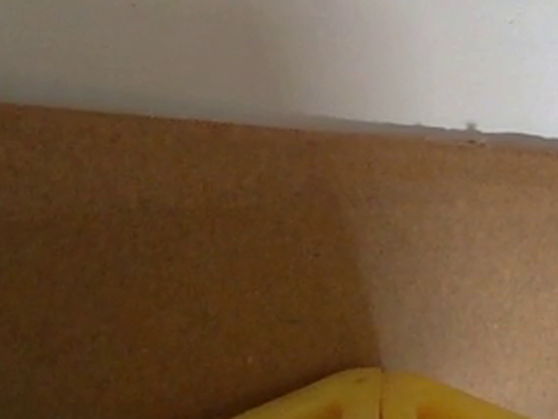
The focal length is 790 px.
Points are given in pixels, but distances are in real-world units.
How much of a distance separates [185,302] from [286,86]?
0.025m

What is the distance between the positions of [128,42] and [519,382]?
7.5 cm

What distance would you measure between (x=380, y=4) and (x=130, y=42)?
0.031m

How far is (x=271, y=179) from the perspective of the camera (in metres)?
0.084

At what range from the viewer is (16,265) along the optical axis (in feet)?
0.236

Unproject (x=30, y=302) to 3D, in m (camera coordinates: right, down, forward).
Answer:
(-0.022, 0.008, 0.073)

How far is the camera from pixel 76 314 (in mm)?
76

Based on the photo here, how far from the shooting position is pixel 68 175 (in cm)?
7.3

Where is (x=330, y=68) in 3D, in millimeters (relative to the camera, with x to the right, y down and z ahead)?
(6, -16, 87)

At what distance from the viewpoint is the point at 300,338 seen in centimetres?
9.1

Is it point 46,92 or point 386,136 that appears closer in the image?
point 46,92

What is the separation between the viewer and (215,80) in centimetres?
8.0

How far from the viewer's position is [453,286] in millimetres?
102

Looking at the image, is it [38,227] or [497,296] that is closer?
[38,227]

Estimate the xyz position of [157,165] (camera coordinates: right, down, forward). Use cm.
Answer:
(-1.1, -0.4, 7.7)

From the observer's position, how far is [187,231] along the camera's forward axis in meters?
0.080

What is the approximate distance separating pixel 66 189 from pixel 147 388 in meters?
0.022

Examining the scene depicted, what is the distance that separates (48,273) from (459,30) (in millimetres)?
56

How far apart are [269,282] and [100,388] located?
2.0 centimetres

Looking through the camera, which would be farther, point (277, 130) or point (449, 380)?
point (449, 380)

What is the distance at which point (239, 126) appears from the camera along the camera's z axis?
8.1cm
